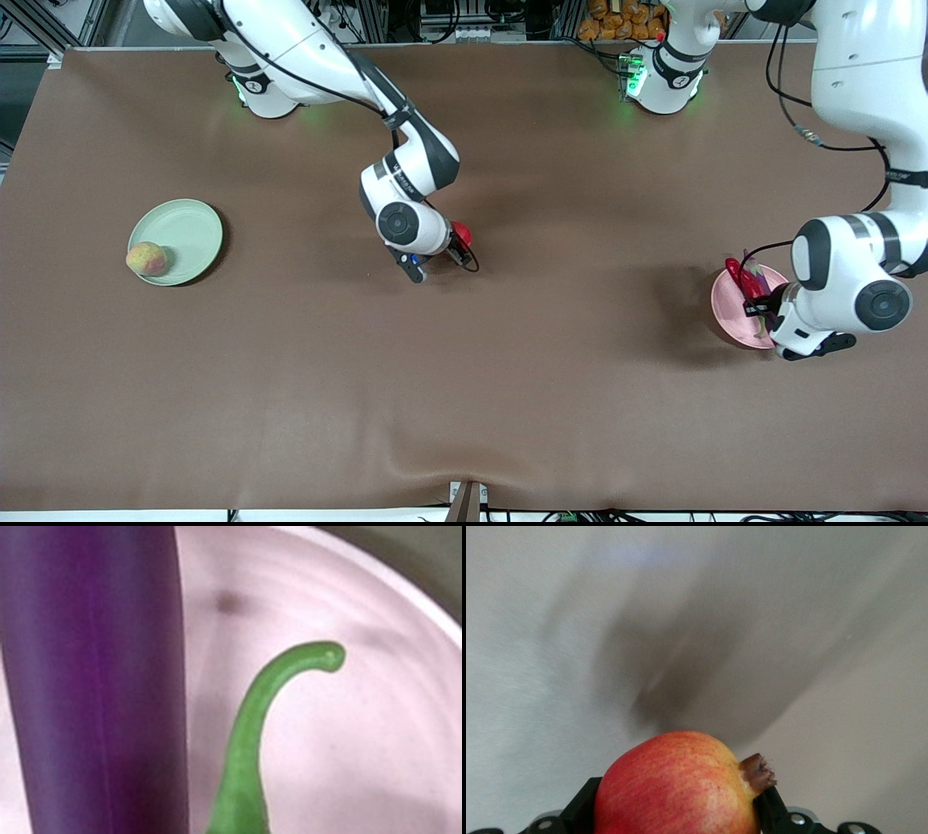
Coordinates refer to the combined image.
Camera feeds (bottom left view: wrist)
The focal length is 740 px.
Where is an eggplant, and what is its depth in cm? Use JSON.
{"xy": [90, 640], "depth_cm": 14.3}
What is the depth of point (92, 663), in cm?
14.6
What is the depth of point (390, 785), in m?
0.201
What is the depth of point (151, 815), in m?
0.163
